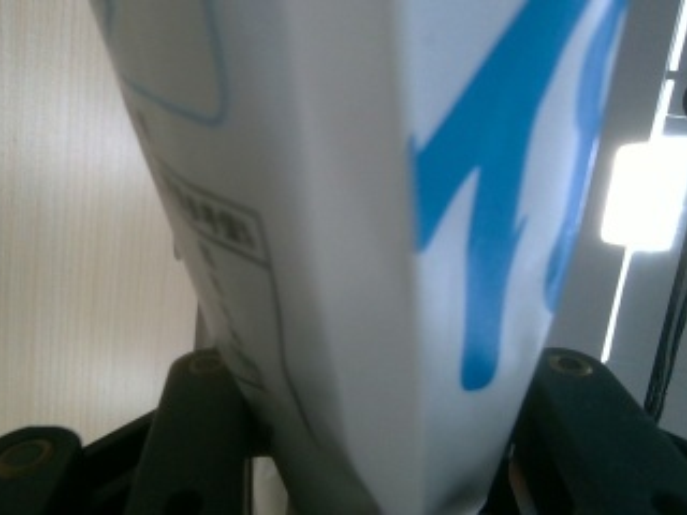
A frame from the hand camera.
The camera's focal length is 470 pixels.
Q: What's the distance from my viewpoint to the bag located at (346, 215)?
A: 4.5 centimetres
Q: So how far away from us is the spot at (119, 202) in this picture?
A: 30.1 centimetres
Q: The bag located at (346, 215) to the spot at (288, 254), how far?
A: 0.8 centimetres
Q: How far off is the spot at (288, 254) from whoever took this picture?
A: 4.8 centimetres
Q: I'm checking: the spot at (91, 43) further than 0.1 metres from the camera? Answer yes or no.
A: yes
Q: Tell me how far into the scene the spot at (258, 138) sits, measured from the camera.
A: 4.3 centimetres
